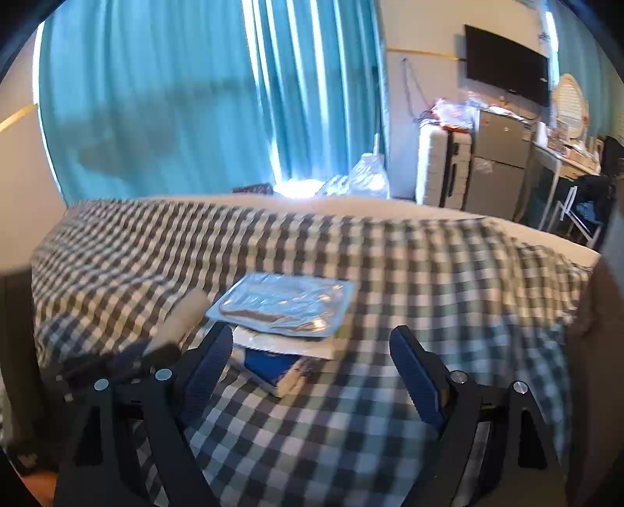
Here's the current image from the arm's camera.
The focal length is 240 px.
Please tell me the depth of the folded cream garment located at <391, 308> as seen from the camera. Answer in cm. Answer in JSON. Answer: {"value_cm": null}
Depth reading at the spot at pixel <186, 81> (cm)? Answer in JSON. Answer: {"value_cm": 83.2}
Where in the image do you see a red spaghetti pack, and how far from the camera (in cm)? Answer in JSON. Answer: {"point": null, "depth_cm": null}
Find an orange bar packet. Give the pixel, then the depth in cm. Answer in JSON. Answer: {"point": null, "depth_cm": null}
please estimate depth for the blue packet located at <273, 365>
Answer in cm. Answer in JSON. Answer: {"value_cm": 12.7}
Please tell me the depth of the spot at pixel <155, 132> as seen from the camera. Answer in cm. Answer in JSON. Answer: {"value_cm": 76.4}
